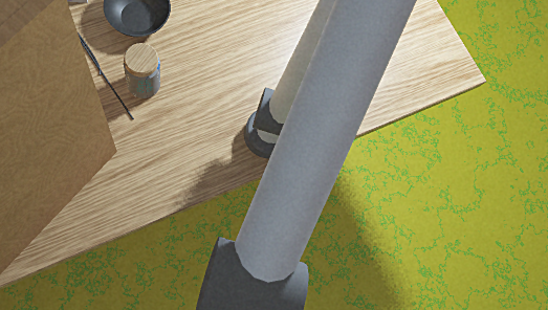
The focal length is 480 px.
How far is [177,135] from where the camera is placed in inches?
33.63

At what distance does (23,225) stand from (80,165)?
4.74 inches

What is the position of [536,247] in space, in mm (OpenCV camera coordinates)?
(913, 328, 1805)

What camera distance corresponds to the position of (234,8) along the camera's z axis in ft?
3.14

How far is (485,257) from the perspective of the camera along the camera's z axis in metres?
1.75

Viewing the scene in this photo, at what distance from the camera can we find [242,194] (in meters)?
1.63

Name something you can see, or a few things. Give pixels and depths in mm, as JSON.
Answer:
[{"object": "bowl", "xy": [136, 6], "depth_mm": 908}, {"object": "jar", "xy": [141, 70], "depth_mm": 768}]

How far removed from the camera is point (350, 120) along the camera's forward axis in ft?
1.14

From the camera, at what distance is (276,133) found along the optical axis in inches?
30.80

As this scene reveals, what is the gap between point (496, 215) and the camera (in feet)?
5.94

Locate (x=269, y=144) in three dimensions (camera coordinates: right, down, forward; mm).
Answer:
(-10, -19, 850)

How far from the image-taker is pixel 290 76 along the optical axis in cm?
64.7

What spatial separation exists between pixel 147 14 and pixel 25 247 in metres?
0.48
